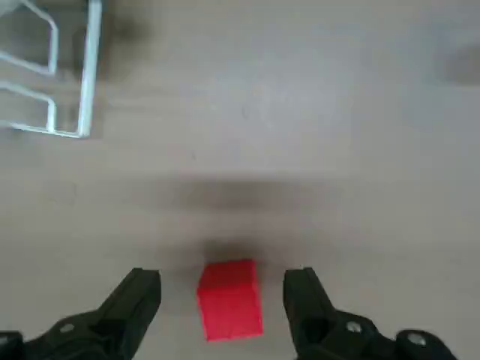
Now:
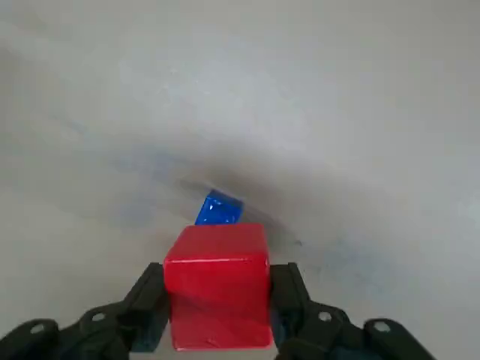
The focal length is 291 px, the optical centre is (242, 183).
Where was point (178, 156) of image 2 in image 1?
[460, 20]
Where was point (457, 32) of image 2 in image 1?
out of view
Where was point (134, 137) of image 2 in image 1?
[409, 18]
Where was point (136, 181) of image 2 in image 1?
[422, 65]
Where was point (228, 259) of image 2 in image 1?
moved
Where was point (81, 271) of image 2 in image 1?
[384, 182]
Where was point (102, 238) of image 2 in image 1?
[399, 138]
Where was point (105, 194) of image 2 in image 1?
[392, 90]
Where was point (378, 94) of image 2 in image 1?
out of view
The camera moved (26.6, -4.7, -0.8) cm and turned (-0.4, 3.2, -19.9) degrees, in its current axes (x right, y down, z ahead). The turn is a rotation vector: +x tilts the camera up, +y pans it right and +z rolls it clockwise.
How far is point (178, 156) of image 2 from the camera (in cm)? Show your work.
Same point in image 1: (460, 20)
Lens distortion: small
With the camera's turn undone = (460, 20) rotated by (0.4, -3.2, 19.9) degrees = (477, 102)
Disparity in x = 477 - 178 = 299 px
Pixels from centre = 477 - 242 = 235 px
Depth = (focal length * move right - pixels from centre * move ahead) / disparity = (291 * 26.6 - 235 * (-0.8)) / 299 = (7740.6 - (-188)) / 299 = 7928.6 / 299 = 26.5 cm
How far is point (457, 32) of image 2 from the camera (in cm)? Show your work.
Same point in image 1: out of view, so can't triangulate
Depth by eye ~ 24.4 cm
